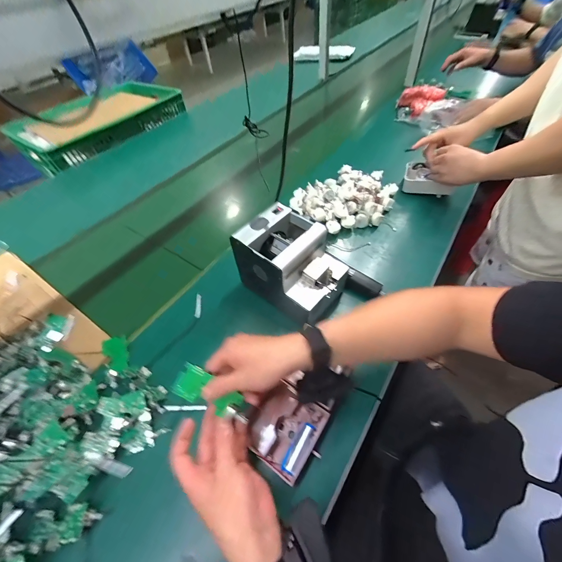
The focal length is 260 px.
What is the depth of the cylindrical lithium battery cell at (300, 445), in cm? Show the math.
Opposite edges: (310, 423), (285, 473)
Real size ~ 7.9 cm
Apparent size = sqrt((310 - 285)**2 + (473 - 423)**2) = 56 px
Distance from the camera = focal length * real size / apparent size = 260 * 7.9 / 56 = 36.7 cm
